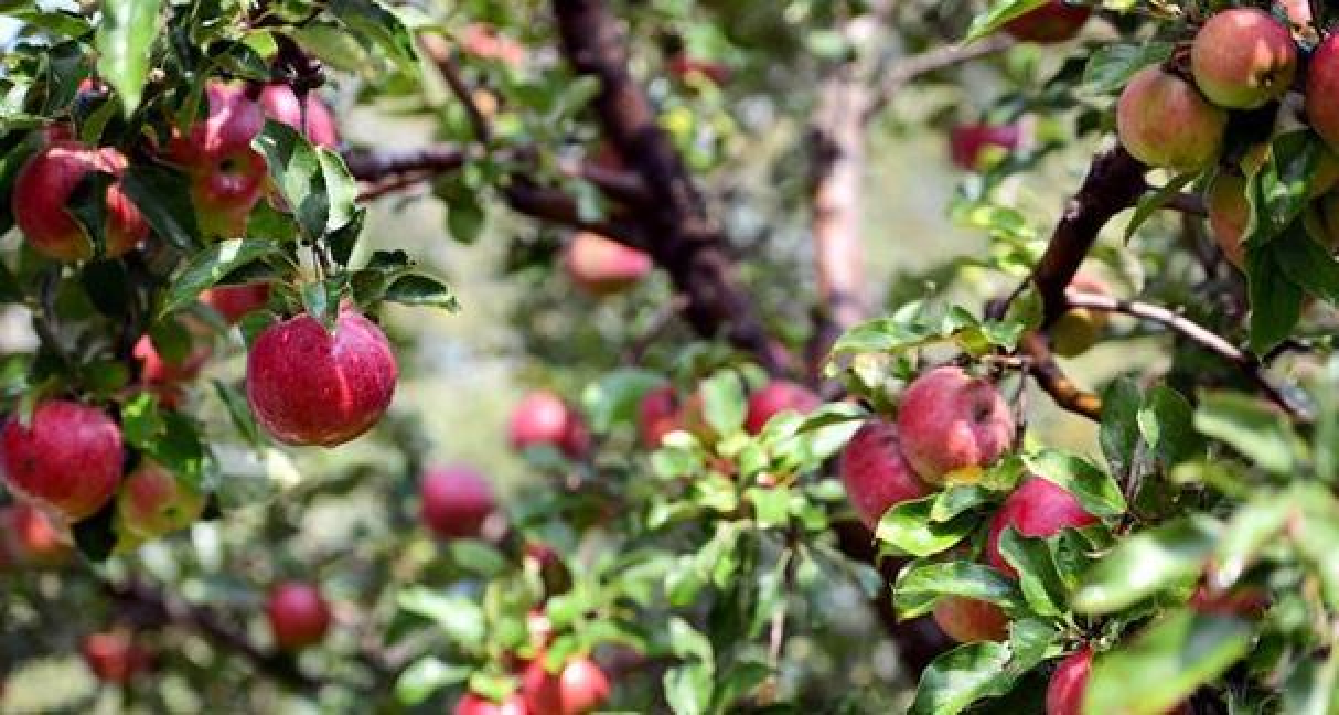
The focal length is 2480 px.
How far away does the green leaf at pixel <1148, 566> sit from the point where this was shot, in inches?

37.7 inches.

